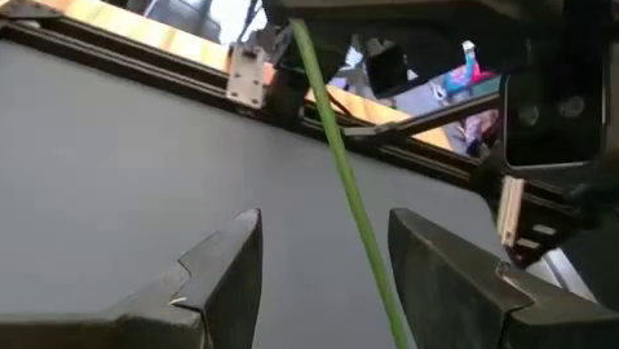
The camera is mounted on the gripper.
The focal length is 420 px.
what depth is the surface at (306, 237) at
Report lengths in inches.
18.5 in
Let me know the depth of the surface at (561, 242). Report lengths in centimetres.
81.2 cm
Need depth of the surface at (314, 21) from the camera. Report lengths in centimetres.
12.2 cm
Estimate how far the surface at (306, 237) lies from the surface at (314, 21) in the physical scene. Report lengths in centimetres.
36.6 cm
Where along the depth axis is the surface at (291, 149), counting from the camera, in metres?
0.575 m
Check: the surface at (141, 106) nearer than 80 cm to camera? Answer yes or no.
Yes
